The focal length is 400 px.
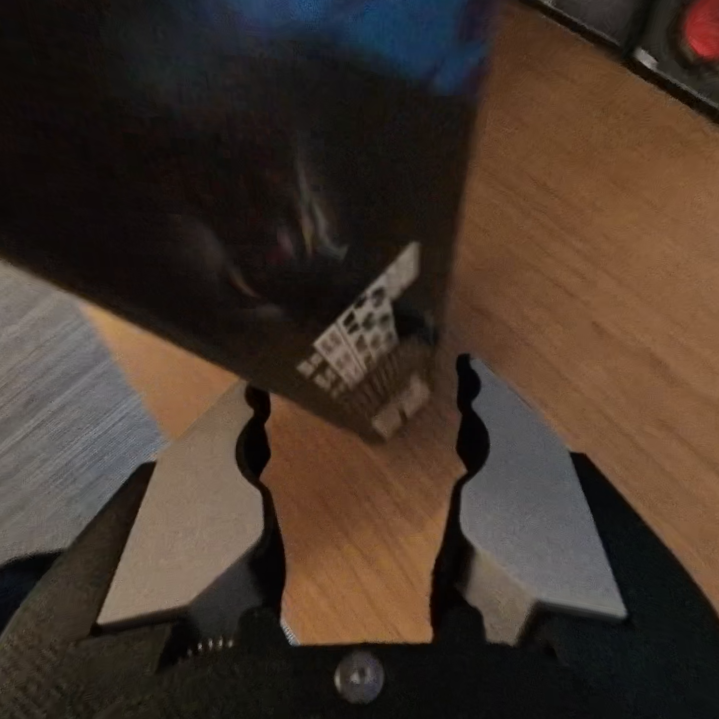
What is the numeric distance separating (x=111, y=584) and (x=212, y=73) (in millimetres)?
72

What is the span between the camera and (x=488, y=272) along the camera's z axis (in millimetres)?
248

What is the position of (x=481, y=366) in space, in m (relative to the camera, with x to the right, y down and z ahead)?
(0.038, 0.003, 0.124)

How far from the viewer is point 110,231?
45 millimetres

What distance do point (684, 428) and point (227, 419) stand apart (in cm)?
21.8

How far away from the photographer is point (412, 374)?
0.145 metres

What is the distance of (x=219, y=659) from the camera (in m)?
0.048

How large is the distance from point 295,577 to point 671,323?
0.796 feet

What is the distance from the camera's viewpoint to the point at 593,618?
2.20 inches

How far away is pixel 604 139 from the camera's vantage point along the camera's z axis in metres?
0.271

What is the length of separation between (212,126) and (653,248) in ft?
0.880

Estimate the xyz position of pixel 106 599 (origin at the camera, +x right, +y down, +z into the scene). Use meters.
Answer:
(-0.040, 0.038, 0.060)

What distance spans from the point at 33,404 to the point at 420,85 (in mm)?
1369

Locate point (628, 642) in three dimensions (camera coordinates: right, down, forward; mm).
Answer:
(39, 41, 52)

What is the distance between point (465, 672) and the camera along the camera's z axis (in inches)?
1.83

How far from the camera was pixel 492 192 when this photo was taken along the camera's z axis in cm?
27.0

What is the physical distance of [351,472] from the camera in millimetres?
215
